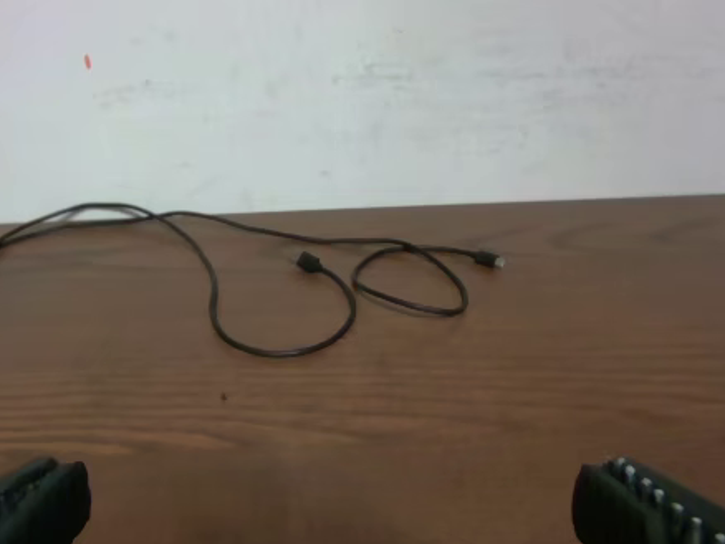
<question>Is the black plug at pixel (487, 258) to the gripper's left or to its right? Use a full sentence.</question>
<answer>With the gripper as reference, the black plug at pixel (487, 258) sits to the right.</answer>
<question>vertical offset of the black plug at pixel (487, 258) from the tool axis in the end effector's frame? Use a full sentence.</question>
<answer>In the gripper's frame, the vertical correction needed to align with the black plug at pixel (487, 258) is 11.3 centimeters down.</answer>
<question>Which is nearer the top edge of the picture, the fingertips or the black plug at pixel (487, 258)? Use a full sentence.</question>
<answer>The black plug at pixel (487, 258) is nearer the top of the picture than the fingertips.</answer>
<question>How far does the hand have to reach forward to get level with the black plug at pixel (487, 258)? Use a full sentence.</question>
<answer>In the gripper's forward direction, the gap from the tips to the black plug at pixel (487, 258) measures 39.1 centimeters.</answer>
